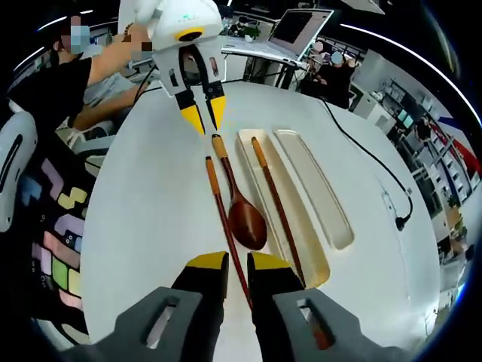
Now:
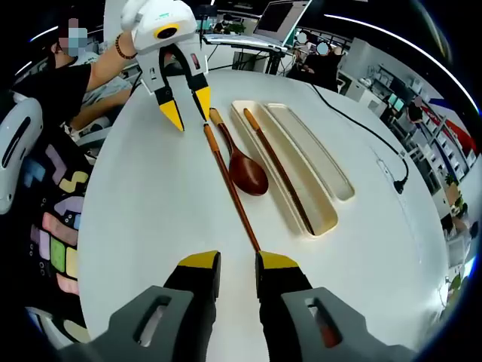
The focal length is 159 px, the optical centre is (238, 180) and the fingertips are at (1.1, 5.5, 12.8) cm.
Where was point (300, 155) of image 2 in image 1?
[303, 198]
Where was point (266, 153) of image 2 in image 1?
[269, 195]
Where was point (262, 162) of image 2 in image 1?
[262, 209]
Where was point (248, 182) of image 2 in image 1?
[247, 233]
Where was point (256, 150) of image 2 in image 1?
[257, 192]
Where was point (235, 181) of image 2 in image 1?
[233, 231]
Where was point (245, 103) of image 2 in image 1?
[253, 132]
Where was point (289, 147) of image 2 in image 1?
[293, 189]
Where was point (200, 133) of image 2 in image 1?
[202, 167]
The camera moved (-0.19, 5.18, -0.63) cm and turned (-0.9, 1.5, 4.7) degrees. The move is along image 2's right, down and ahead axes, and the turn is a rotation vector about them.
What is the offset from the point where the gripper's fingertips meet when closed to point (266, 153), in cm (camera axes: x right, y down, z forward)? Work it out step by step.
Match in image 1: (269, 195)
Lens distortion: small
Corrected for the turn = (269, 195) rotated by (0.9, -1.5, -4.7) degrees = (266, 190)
Shift in y = 190 − 153 = 37 px
Pixels from centre = 190 − 180 = 10 px
Depth = (focal length × move down − pixels from centre × move ahead) / shift = (159 × 5.18 − 10 × (-0.63)) / 37 = (823.62 − (-6.3)) / 37 = 829.92 / 37 = 22.4 cm
Right of the camera = (x − centre x) × depth / focal length = (266 − 238) × 22.4 / 159 = 3.9 cm
Down from the camera = (y − centre y) × depth / focal length = (153 − 180) × 22.4 / 159 = -3.8 cm
Offset = (right, down, depth) − fingertips = (3.9, -3.8, 22.4) − (1.1, 5.5, 12.8) = (2.8, -9.3, 9.6) cm
Would the fingertips close on that exact spot? no
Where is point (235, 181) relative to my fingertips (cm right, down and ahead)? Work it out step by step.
Match in image 1: (233, 231)
Lens distortion: small
Corrected for the turn = (233, 231) rotated by (0.9, -1.5, -4.7) degrees = (233, 229)
Shift in y = 229 − 181 = 48 px
Pixels from centre = 229 − 180 = 49 px
Depth = (focal length × move down − pixels from centre × move ahead) / shift = (159 × 5.18 − 49 × (-0.63)) / 48 = (823.62 − (-30.87)) / 48 = 854.49 / 48 = 17.8 cm
Right of the camera = (x − centre x) × depth / focal length = (235 − 238) × 17.8 / 159 = -0.3 cm
Down from the camera = (y − centre y) × depth / focal length = (181 − 180) × 17.8 / 159 = 0.1 cm
Offset = (right, down, depth) − fingertips = (-0.3, 0.1, 17.8) − (1.1, 5.5, 12.8) = (-1.4, -5.4, 5.0) cm
Would the fingertips close on that exact spot? no
